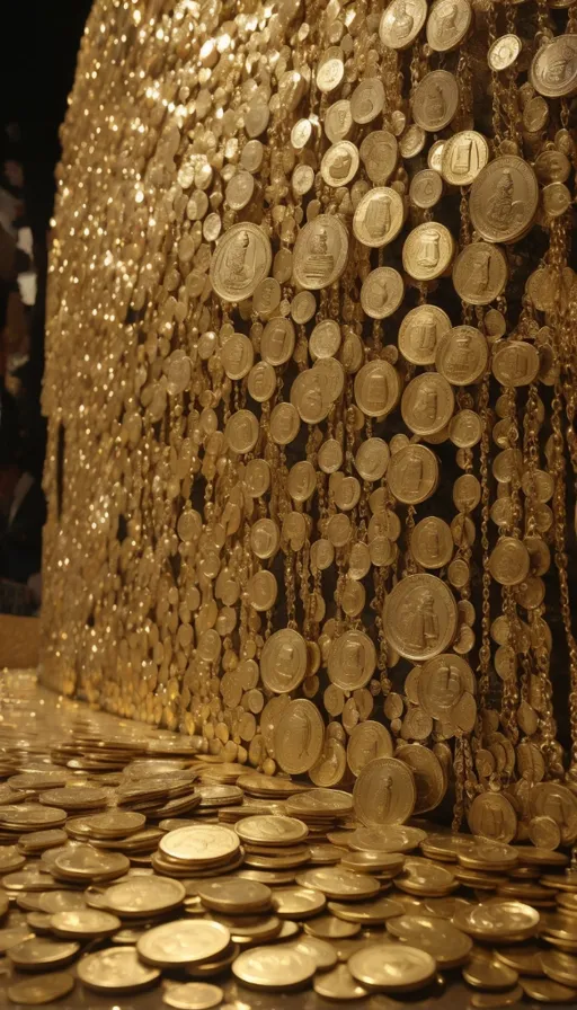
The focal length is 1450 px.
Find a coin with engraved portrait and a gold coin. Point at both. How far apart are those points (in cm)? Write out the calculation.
Coin with engraved portrait: pixel (504, 198), depth: about 56.4 cm
Gold coin: pixel (183, 942), depth: about 46.8 cm
Offset in the image plane: about 28.6 cm
Depth offset = 56.4 - 46.8 = 9.6 cm
Straight-line distance = sqrt(offset in the image plane^2 + depth offset^2) = sqrt(28.6^2 + 9.6^2) = 30.2 cm
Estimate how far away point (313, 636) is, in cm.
63.8
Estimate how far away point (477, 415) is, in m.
0.57
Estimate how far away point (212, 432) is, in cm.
72.3
